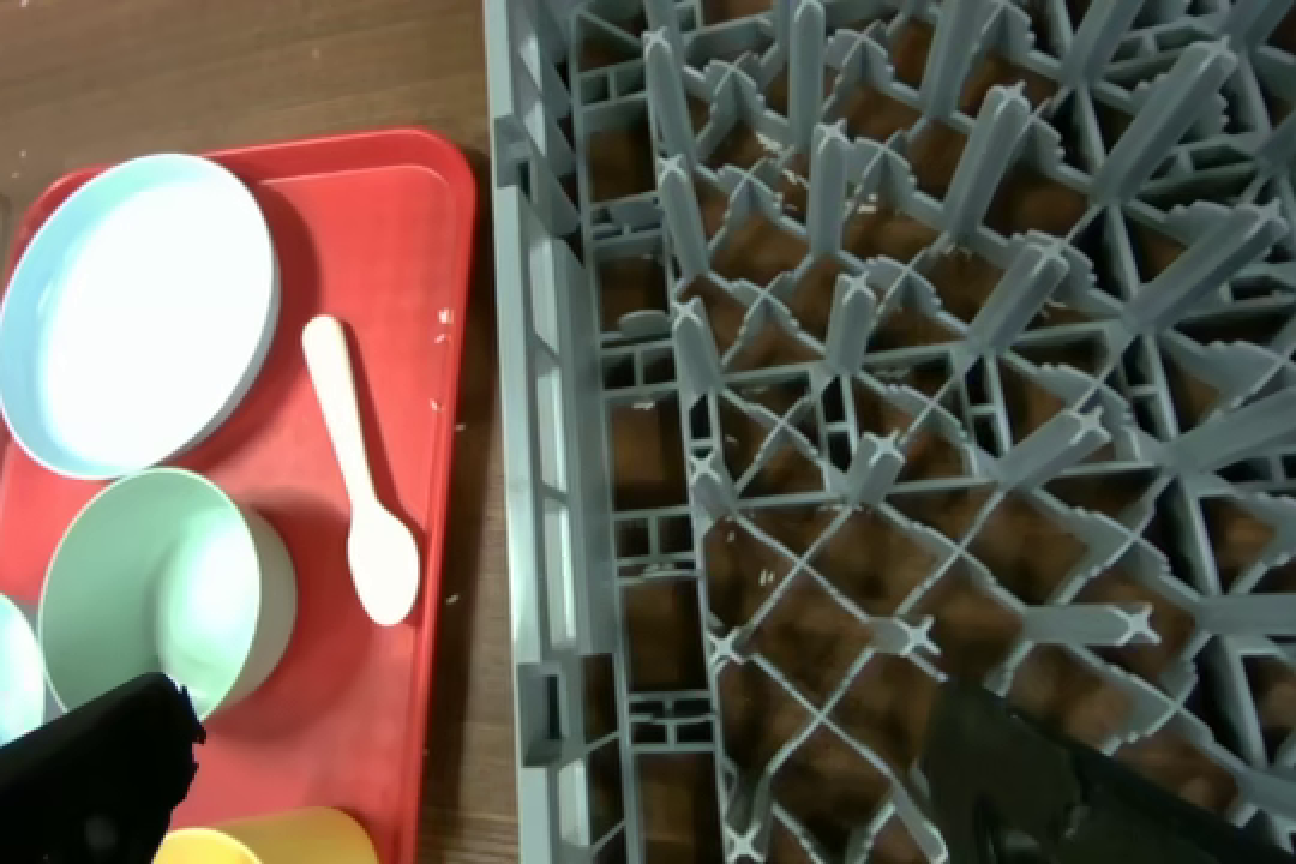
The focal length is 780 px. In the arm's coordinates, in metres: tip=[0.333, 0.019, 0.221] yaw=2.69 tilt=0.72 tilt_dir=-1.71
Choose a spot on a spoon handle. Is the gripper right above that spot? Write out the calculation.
Spoon handle: pixel (325, 344)
Going straight down, the gripper lands at: (703, 658)
Error right in the image ≈ -0.181 m
Error up in the image ≈ 0.146 m
Image right, in the arm's axes = (cos(yaw), sin(yaw)) = (cos(2.69), sin(2.69)) = (-0.900, 0.436)
Image up, in the arm's axes = (-sin(yaw), cos(yaw)) = (-0.436, -0.900)
Move = error right · image right + error up · image up = -0.181 · (-0.900, 0.436) + 0.146 · (-0.436, -0.900) = (0.099, -0.210) m
New position = tip + move = (0.333, 0.019) + (0.099, -0.210) = (0.432, -0.191) m
Length of the move = √(0.099² + (-0.210)²) = 0.232 m
Lined up (within 0.02 m)? 0.232 ≥ 0.02, so no
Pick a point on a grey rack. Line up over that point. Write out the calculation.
Grey rack: pixel (1081, 164)
Going straight down, the gripper lands at: (703, 658)
Error right in the image ≈ 0.153 m
Error up in the image ≈ 0.186 m
Image right, in the arm's axes = (cos(yaw), sin(yaw)) = (cos(2.69), sin(2.69)) = (-0.900, 0.436)
Image up, in the arm's axes = (-sin(yaw), cos(yaw)) = (-0.436, -0.900)
Move = error right · image right + error up · image up = 0.153 · (-0.900, 0.436) + 0.186 · (-0.436, -0.900) = (-0.219, -0.101) m
New position = tip + move = (0.333, 0.019) + (-0.219, -0.101) = (0.114, -0.082) m
Length of the move = √((-0.219)² + (-0.101)²) = 0.241 m
Lined up already (within 0.02 m)? 0.241 ≥ 0.02, so no
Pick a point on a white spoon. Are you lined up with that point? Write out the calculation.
White spoon: pixel (382, 548)
Going straight down, the gripper lands at: (703, 658)
Error right in the image ≈ -0.142 m
Error up in the image ≈ 0.045 m
Image right, in the arm's axes = (cos(yaw), sin(yaw)) = (cos(2.69), sin(2.69)) = (-0.900, 0.436)
Image up, in the arm's axes = (-sin(yaw), cos(yaw)) = (-0.436, -0.900)
Move = error right · image right + error up · image up = -0.142 · (-0.900, 0.436) + 0.045 · (-0.436, -0.900) = (0.108, -0.102) m
New position = tip + move = (0.333, 0.019) + (0.108, -0.102) = (0.441, -0.083) m
Length of the move = √(0.108² + (-0.102)²) = 0.149 m
Lined up (within 0.02 m)? 0.149 ≥ 0.02, so no
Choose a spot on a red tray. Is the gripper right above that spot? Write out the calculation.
Red tray: pixel (366, 195)
Going straight down, the gripper lands at: (703, 658)
Error right in the image ≈ -0.167 m
Error up in the image ≈ 0.229 m
Image right, in the arm's axes = (cos(yaw), sin(yaw)) = (cos(2.69), sin(2.69)) = (-0.900, 0.436)
Image up, in the arm's axes = (-sin(yaw), cos(yaw)) = (-0.436, -0.900)
Move = error right · image right + error up · image up = -0.167 · (-0.900, 0.436) + 0.229 · (-0.436, -0.900) = (0.050, -0.279) m
New position = tip + move = (0.333, 0.019) + (0.050, -0.279) = (0.383, -0.260) m
Length of the move = √(0.050² + (-0.279)²) = 0.283 m
Lined up (within 0.02 m)? 0.283 ≥ 0.02, so no
